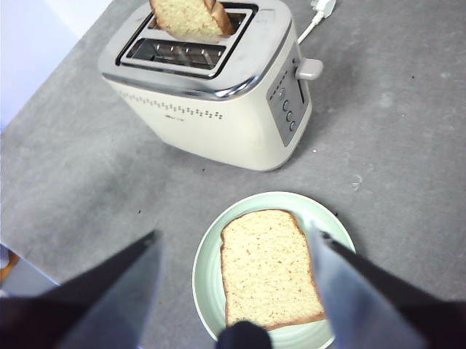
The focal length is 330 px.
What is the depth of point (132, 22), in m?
0.462
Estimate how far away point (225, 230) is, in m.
0.444
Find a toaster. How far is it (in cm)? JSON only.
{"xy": [226, 98], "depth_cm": 34.4}
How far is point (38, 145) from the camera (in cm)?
70.8
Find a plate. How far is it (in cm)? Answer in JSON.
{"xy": [314, 334], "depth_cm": 35.4}
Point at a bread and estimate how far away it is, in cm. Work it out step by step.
Location: (271, 292)
Endpoints: (254, 211), (276, 327)
Apparent span = √((276 - 254)² + (327 - 211)²) = 118 px
Real span ≈ 14.4 cm
Depth = focal length × real span / apparent span = 330 × 14.4 / 118 = 40.3 cm
